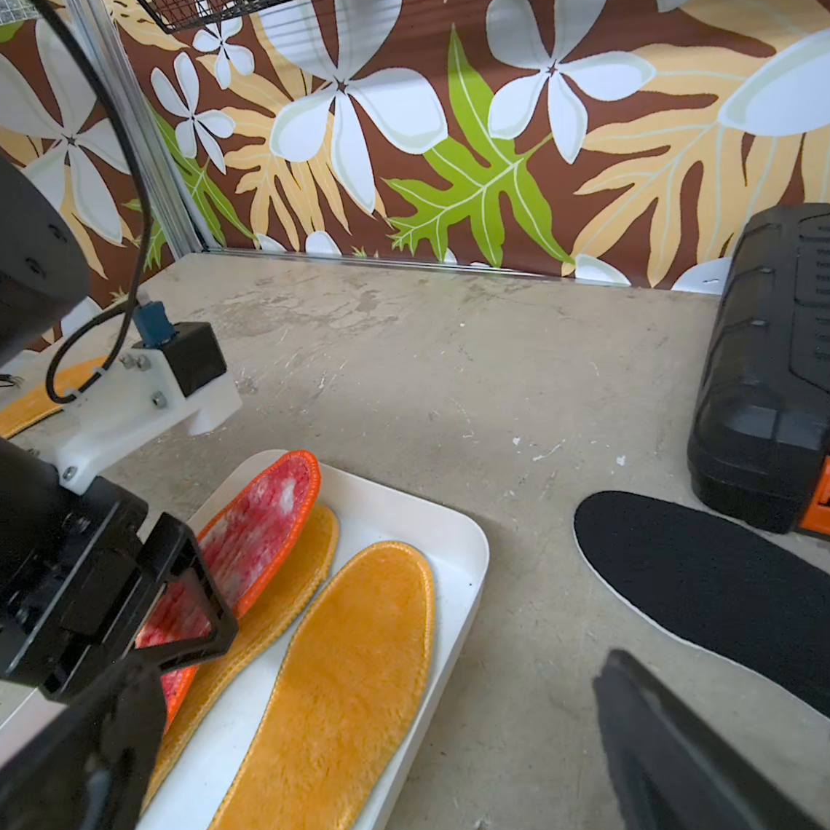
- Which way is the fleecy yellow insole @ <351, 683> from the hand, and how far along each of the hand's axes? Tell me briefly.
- Approximately 1.1 cm left, 15.0 cm down and 10.6 cm forward.
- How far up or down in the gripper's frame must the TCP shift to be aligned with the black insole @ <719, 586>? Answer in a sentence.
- The up/down offset of the black insole @ <719, 586> from the tool axis, in the end effector's frame, is 11.2 cm down.
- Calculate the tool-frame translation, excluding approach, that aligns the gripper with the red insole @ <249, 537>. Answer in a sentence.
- Aligning the claw with the red insole @ <249, 537> in the end effector's frame takes 7.2 cm left and 10.7 cm down.
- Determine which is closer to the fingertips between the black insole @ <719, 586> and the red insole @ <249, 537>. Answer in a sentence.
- The red insole is the closer one.
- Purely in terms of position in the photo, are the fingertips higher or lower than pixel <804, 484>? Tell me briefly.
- The fingertips are lower in the photo.
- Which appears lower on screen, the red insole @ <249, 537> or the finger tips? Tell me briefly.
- The finger tips are lower in the picture.
